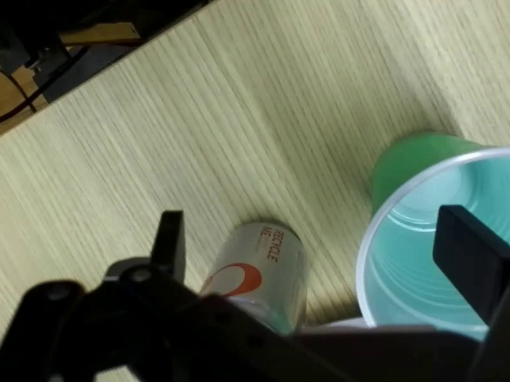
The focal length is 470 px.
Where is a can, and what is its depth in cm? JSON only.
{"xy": [257, 276], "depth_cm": 22.8}
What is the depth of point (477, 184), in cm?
26.1
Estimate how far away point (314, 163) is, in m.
0.28
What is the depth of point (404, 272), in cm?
22.9
